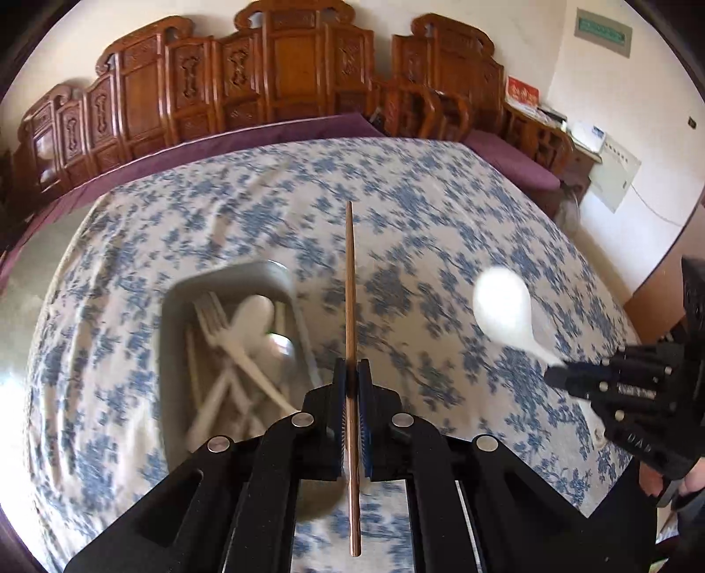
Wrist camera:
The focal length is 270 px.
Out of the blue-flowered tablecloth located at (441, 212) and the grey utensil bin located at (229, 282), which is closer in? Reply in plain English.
Of the two, the blue-flowered tablecloth located at (441, 212) and the grey utensil bin located at (229, 282), the one nearest the camera is the grey utensil bin.
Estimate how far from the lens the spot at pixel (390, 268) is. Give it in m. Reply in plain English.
From the viewpoint of this photo, the spot at pixel (390, 268) is 0.313 metres away.
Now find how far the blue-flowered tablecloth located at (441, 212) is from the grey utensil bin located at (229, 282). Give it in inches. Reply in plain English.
The estimated distance from the blue-flowered tablecloth located at (441, 212) to the grey utensil bin located at (229, 282) is 12.9 inches.
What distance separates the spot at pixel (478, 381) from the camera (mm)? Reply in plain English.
Along the camera's viewing axis, the spot at pixel (478, 381) is 234 millimetres out.
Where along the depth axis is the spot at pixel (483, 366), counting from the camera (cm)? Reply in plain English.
The z-distance from the camera to the spot at pixel (483, 366) is 24.4 centimetres.
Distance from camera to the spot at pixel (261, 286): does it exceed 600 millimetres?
No.
